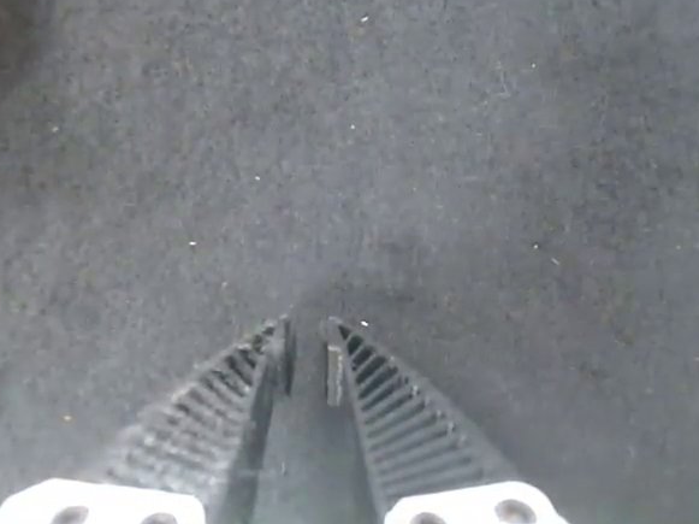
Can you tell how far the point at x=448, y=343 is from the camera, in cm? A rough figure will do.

14

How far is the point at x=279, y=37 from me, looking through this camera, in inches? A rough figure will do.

6

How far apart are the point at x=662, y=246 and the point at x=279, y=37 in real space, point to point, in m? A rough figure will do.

0.11

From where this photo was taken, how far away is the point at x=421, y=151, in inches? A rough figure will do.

6

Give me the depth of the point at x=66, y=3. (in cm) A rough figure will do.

14

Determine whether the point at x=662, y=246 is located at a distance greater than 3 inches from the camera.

yes

